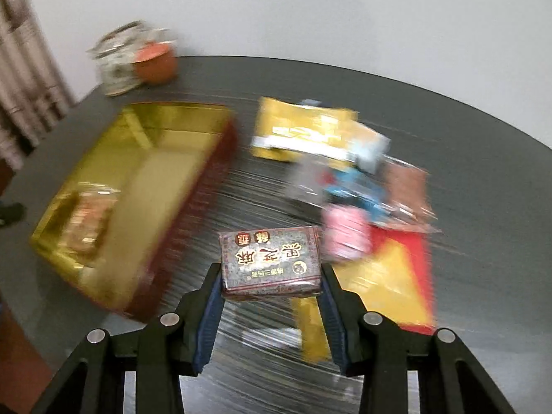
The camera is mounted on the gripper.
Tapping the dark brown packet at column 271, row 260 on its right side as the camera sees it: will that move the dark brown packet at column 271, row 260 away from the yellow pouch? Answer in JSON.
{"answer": "yes"}
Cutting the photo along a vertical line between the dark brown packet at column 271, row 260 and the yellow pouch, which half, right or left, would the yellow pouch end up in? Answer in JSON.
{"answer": "right"}
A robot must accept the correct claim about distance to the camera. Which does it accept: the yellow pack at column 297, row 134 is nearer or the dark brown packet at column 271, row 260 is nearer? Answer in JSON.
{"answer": "the dark brown packet is nearer"}
